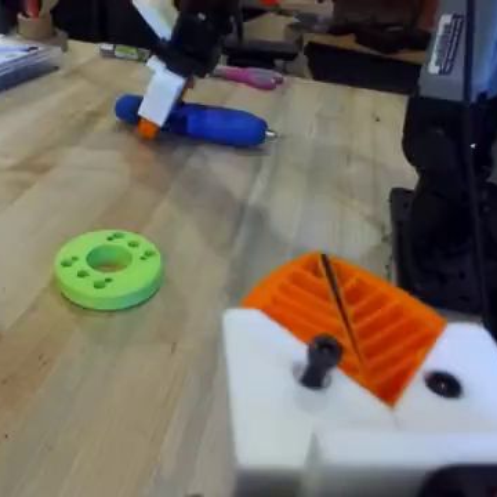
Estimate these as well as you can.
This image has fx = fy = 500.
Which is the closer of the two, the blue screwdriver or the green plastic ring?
the green plastic ring
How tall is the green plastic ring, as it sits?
approximately 2.1 cm
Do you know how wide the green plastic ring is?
approximately 8.5 cm
